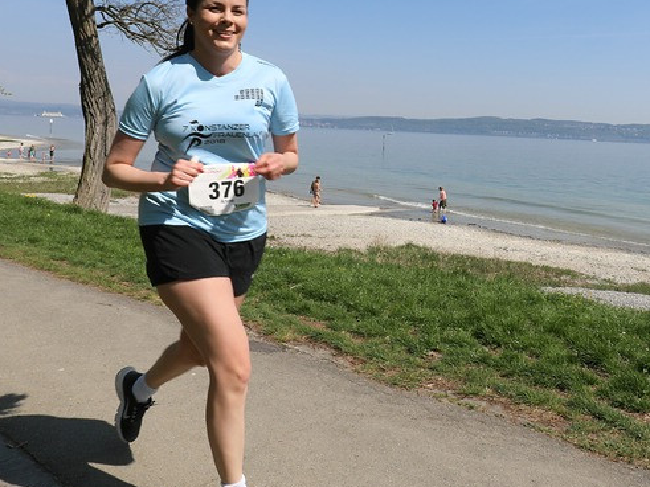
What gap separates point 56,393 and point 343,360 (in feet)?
5.96

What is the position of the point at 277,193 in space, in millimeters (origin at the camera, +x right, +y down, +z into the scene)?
(-2391, -2795, 37591)

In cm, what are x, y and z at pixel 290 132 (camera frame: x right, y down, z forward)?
(-14, -49, 300)

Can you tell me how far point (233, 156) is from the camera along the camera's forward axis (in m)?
2.82

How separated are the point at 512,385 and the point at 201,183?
2.68 metres

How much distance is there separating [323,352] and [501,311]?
1.59 metres

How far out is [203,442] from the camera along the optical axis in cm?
376

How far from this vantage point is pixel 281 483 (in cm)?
332

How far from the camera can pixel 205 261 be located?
276cm

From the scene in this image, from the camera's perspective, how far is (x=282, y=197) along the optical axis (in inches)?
1396

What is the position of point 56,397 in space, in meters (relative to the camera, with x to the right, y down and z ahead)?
(-1.52, 0.87, 4.44)

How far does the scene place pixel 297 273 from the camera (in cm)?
737

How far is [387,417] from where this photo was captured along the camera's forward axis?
404 cm

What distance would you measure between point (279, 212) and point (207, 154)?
25993 millimetres

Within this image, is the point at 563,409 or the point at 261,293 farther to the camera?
the point at 261,293

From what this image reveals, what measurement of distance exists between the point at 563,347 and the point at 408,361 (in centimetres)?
114

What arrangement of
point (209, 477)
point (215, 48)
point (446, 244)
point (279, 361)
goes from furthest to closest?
point (446, 244), point (279, 361), point (209, 477), point (215, 48)

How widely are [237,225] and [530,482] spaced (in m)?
1.84

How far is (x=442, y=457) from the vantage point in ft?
11.6

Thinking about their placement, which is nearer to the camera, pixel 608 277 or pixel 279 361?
pixel 279 361

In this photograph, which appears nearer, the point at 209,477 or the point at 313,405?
the point at 209,477

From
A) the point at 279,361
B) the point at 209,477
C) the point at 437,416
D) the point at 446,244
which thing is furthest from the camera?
the point at 446,244

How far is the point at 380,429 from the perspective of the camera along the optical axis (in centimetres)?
387
